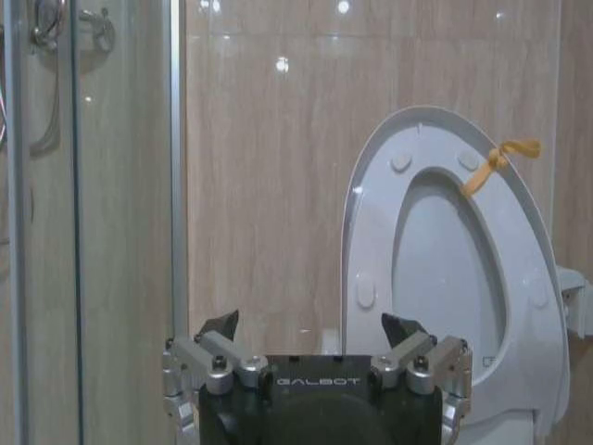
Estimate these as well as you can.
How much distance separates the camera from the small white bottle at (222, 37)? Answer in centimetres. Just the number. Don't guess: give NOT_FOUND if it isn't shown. NOT_FOUND
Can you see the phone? no
i need the depth for the point at (350, 327)
Answer in centimetres. Just the number. 52.6
dist the lid at (445, 278) to the point at (175, 212)? Answer in centimetres. Just the number. Don't guess: give NOT_FOUND if it isn't shown. 67.3
Estimate how far the point at (534, 111) lies from the point at (203, 30) in the physical scene. Answer in centimetres. Just the number. 97.2
